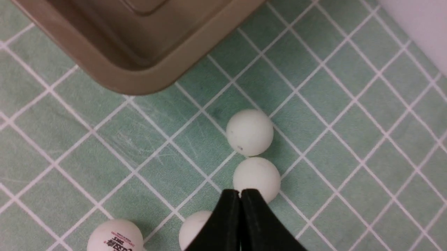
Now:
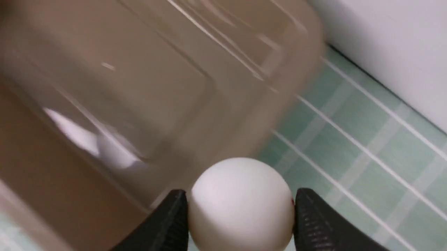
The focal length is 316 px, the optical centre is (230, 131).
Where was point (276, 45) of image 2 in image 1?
out of view
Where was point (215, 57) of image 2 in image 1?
out of view
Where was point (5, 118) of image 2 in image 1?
out of view
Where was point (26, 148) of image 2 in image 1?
out of view
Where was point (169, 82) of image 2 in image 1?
out of view
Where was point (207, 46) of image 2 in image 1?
out of view
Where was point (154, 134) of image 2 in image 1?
out of view
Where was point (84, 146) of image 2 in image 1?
out of view
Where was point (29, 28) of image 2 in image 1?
out of view
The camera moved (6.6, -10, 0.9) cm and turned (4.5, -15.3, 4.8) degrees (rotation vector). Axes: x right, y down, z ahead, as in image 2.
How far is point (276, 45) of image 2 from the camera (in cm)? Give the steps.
Match in image 1: out of view, so can't triangulate
Estimated depth ~ 27.2 cm
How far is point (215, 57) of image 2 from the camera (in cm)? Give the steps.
Match in image 1: out of view, so can't triangulate
Estimated depth ~ 28.5 cm
